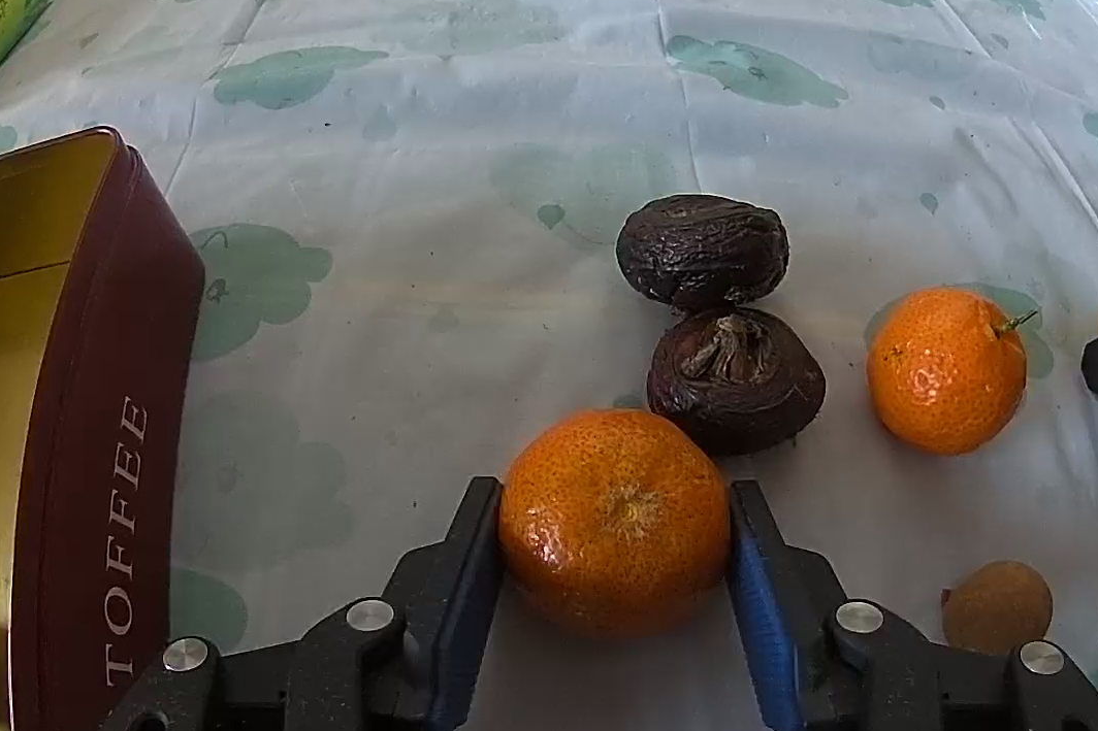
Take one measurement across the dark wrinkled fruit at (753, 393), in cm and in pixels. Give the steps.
Actual size ≈ 3.5 cm
Opposite edges: (670, 330), (800, 429)
Size in pixels = √((800 - 670)² + (429 - 330)²) = 163 px
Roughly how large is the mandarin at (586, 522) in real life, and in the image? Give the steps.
Actual size ≈ 3.9 cm
Opposite edges: (499, 522), (729, 522)
Size in pixels = 729 - 499 = 230 px
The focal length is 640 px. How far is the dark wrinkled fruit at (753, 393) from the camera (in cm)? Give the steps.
Distance = focal length × actual size / size in pixels = 640 × 3.5 / 163 = 13.7 cm
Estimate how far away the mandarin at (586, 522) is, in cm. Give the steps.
Distance = focal length × actual size / size in pixels = 640 × 3.9 / 230 = 10.9 cm
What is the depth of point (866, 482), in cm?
13.6
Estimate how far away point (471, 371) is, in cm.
14.3
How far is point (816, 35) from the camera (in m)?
0.231
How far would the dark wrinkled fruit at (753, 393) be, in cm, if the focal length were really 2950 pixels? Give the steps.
Distance = focal length × actual size / size in pixels = 2950 × 3.5 / 163 = 63.3 cm
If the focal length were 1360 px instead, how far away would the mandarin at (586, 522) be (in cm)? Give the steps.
Distance = focal length × actual size / size in pixels = 1360 × 3.9 / 230 = 23.1 cm
